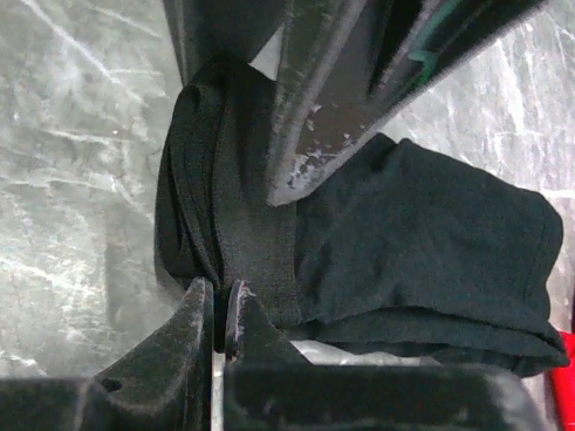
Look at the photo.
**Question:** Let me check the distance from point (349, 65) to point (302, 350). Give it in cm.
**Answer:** Best guess: 11.9 centimetres.

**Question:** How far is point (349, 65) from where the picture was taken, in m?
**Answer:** I'd estimate 0.111 metres.

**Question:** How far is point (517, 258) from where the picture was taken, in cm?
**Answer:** Point (517, 258) sits about 26.2 centimetres away.

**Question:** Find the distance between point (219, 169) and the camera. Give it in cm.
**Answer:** 14.8 centimetres.

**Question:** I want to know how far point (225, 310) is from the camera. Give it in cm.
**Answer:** Close to 12.1 centimetres.

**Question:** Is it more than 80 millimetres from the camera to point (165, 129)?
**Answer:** Yes.

